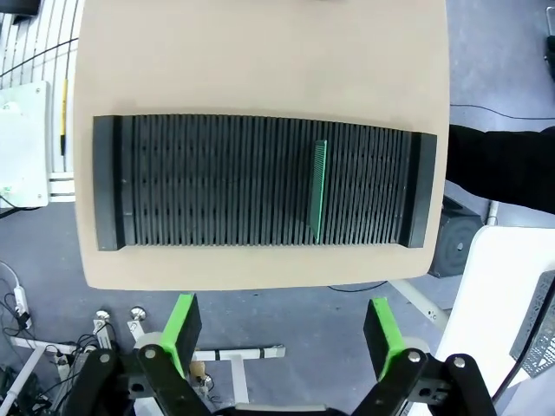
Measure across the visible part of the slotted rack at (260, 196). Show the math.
Physical span ≈ 17.7 cm
Opposite edges: (263, 116), (265, 245)
Span in the image = √((265 - 263)² + (245 - 116)²) = 129 px
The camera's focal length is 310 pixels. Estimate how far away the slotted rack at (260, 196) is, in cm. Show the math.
Depth = focal length · physical span / span in the image = 310 · 17.7 / 129 = 42.5 cm
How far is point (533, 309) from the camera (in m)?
0.65
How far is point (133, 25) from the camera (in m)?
0.35
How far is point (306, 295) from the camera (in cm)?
151.7
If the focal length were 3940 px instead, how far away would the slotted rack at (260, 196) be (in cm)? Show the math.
Depth = focal length · physical span / span in the image = 3940 · 17.7 / 129 = 540.6 cm
